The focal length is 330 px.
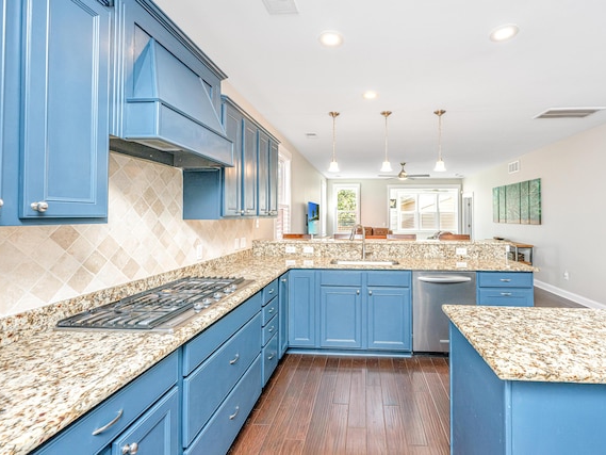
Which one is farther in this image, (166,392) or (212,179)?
(212,179)

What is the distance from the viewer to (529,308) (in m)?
1.63

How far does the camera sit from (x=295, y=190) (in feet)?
19.9

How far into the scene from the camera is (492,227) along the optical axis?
846cm

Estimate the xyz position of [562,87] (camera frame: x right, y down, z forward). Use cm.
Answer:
(257, -138, 316)

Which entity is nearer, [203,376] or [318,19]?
[203,376]

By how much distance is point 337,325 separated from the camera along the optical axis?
3.15 meters

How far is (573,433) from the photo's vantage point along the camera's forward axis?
0.99 metres

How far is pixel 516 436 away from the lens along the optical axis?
1010 mm

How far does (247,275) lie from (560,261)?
5.58 metres

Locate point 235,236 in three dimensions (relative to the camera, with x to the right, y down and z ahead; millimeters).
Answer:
(-690, 87, 3396)

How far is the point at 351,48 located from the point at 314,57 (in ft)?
1.02

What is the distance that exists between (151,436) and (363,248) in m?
2.71

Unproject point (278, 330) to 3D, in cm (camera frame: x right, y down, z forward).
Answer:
(-21, 90, 286)

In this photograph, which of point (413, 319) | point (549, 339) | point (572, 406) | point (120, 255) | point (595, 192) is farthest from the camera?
point (595, 192)

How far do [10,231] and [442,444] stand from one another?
2.42m

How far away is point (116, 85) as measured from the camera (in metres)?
1.33

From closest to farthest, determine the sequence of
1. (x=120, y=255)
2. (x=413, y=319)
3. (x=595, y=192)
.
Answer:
(x=120, y=255) → (x=413, y=319) → (x=595, y=192)

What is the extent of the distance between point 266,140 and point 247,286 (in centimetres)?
170

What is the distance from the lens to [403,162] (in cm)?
756

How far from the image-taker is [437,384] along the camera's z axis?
2624 mm

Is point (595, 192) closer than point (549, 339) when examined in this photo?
No

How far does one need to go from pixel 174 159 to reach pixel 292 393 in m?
1.92
